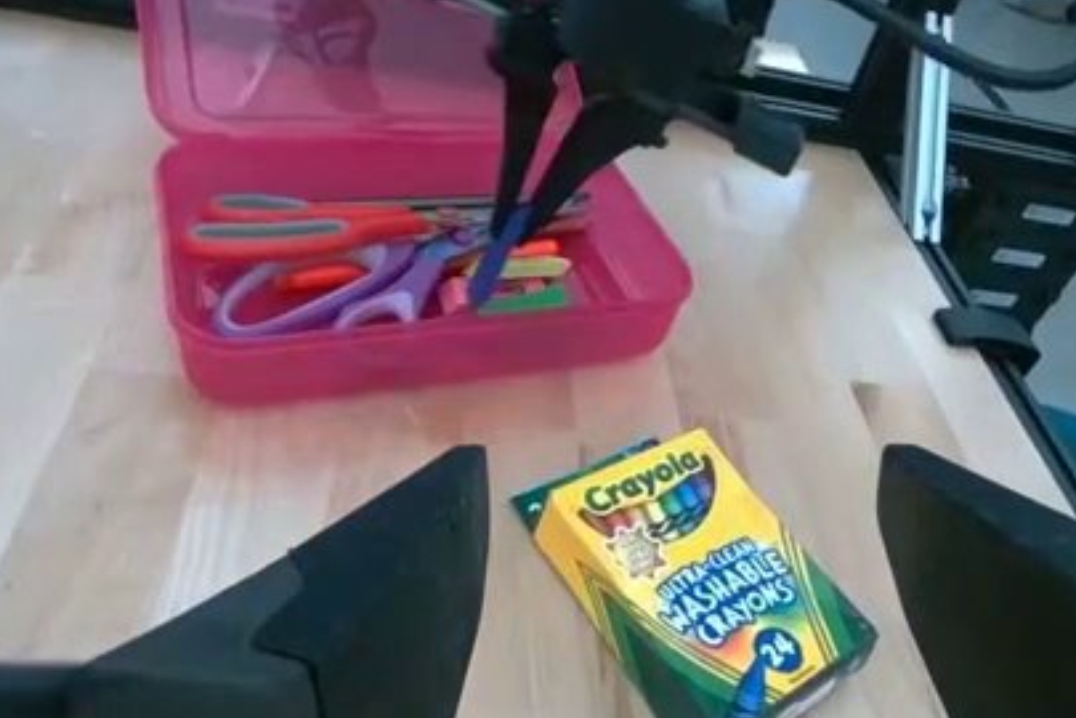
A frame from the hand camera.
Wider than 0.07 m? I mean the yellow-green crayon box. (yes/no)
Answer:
Yes
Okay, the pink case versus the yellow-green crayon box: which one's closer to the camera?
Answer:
The yellow-green crayon box
